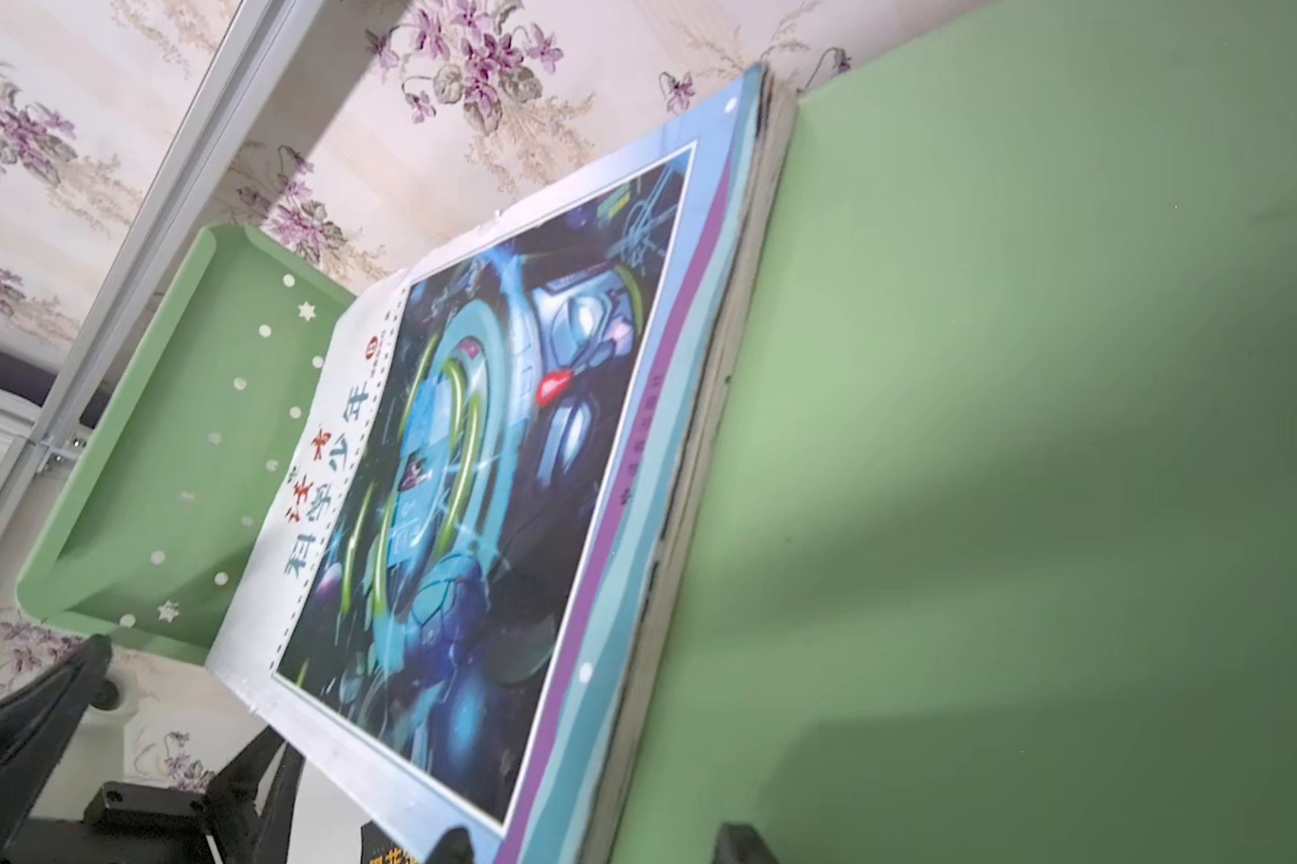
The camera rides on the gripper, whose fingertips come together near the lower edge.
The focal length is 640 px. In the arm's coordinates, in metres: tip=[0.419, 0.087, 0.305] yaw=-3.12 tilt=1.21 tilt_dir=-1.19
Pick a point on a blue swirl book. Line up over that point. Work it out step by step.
Blue swirl book: at (446, 623)
Spot straight below the gripper: (580, 858)
Offset right in the picture ≈ -0.062 m
Offset up in the picture ≈ 0.057 m
Picture right, in the arm's axes = (cos(yaw), sin(yaw)) = (cos(-3.12), sin(-3.12)) = (-1.000, -0.022)
Picture up, in the arm's axes = (-sin(yaw), cos(yaw)) = (0.022, -1.000)
Move = offset right * picture right + offset up * picture up = -0.062 * (-1.000, -0.022) + 0.057 * (0.022, -1.000) = (0.063, -0.056) m
New position = tip + move = (0.419, 0.087) + (0.063, -0.056) = (0.482, 0.031) m
Distance to move = sqrt(0.063^2 + (-0.056)^2) = 0.084 m
Lined up already (within 0.02 m)? 0.084 >= 0.02, so no
